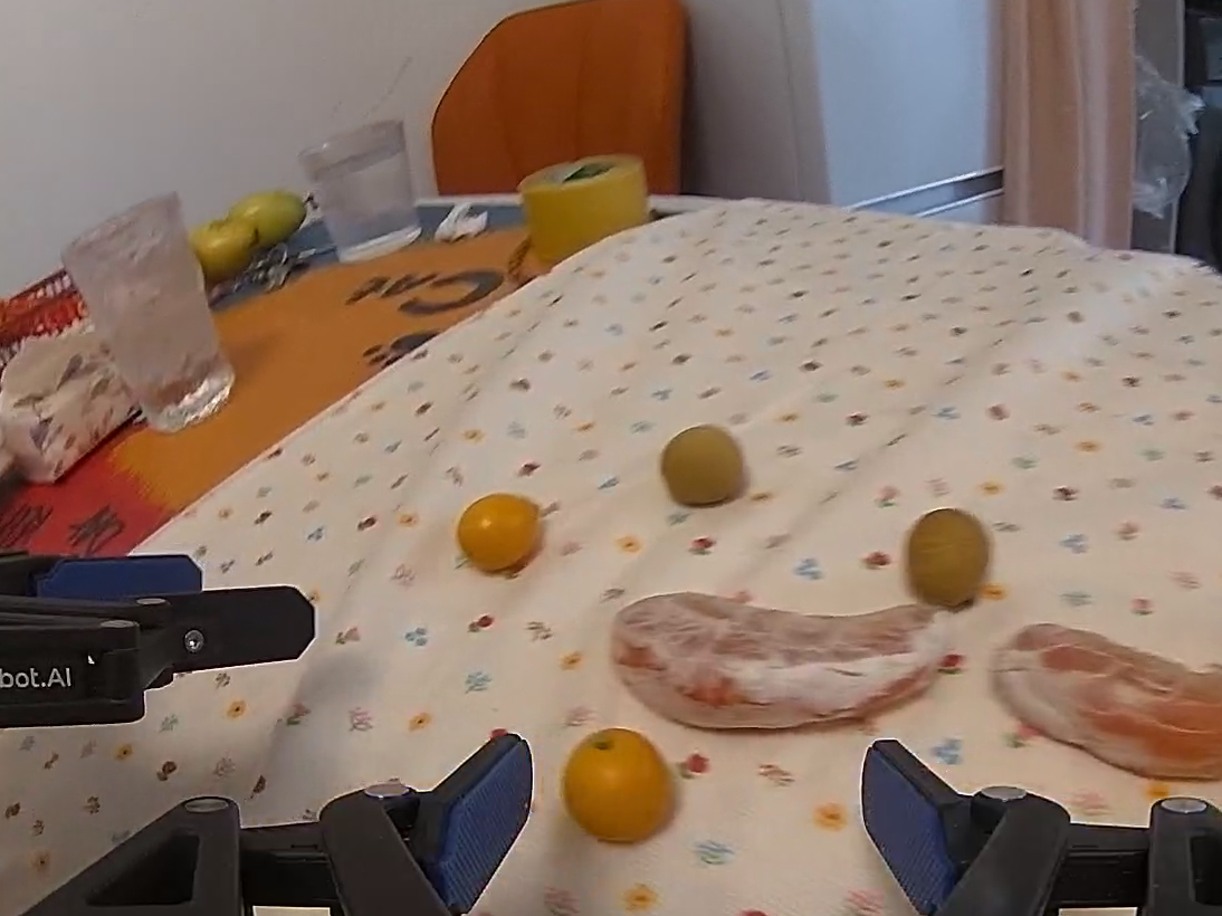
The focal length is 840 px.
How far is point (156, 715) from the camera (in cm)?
23.4
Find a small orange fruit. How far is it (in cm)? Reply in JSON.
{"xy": [617, 783], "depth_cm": 17.8}
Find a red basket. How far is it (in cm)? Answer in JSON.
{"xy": [0, 320], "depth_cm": 48.2}
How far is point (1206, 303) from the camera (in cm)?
35.0
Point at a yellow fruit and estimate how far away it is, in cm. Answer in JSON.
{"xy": [499, 532], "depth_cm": 25.9}
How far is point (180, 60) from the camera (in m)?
0.852
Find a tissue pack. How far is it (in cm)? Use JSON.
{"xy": [61, 409], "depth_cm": 38.5}
